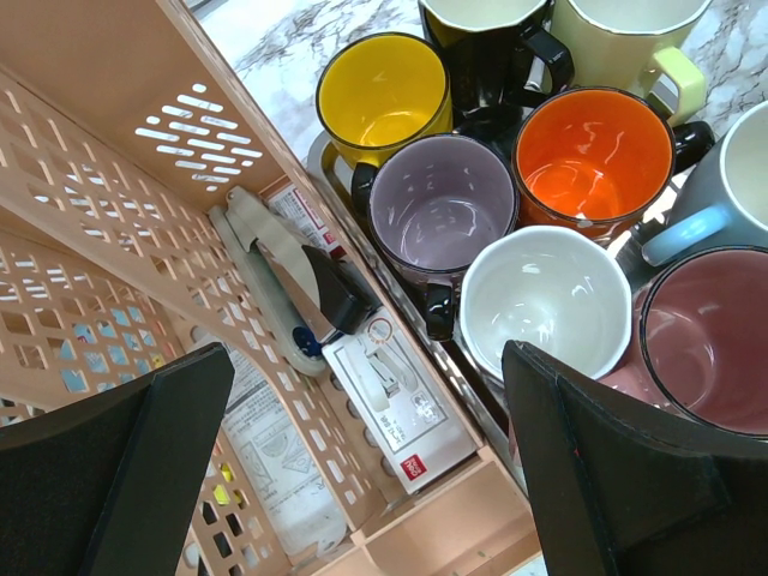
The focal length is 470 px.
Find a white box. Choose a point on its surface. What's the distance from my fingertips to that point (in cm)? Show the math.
Where the fingertips would meet: pixel (365, 352), depth ≈ 14.9 cm
White box: pixel (420, 432), depth ≈ 29.4 cm
Ahead = object depth - fingertip depth = 29.4 - 14.9 = 14.5 cm
Right of the fingertips ≈ 2.7 cm
Down from the fingertips ≈ 6.8 cm
Distance = √(ahead² + right² + down²) = √(14.5² + 2.7² + 6.8²) = 16.2 cm
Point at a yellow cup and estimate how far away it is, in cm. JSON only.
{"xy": [382, 89], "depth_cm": 35.3}
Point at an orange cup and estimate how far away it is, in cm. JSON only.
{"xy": [595, 155], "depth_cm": 32.4}
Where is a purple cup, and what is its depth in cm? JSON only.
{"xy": [444, 201], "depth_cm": 35.3}
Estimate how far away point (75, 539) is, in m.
0.07
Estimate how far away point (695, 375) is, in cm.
29.7
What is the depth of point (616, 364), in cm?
22.3
